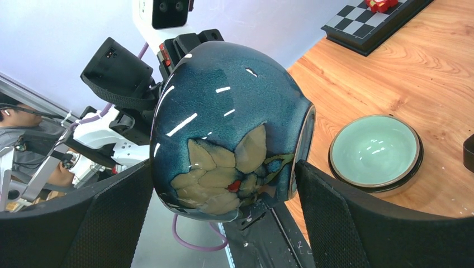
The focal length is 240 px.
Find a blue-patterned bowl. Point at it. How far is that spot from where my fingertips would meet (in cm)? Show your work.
Where the fingertips would meet: pixel (225, 164), depth ≈ 14.9 cm
Blue-patterned bowl: pixel (232, 129), depth ≈ 11.3 cm
Ahead = object depth − fingertip depth = 11.3 − 14.9 = -3.6 cm
Right of the fingertips ≈ 0.5 cm
Down from the fingertips ≈ -2.1 cm
Total distance = √(ahead² + right² + down²) = √((-3.6)² + 0.5² + (-2.1)²) = 4.2 cm
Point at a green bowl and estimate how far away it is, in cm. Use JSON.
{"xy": [375, 149], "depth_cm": 38.9}
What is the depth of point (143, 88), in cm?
28.5
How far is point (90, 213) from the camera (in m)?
0.083
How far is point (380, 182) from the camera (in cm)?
32.7
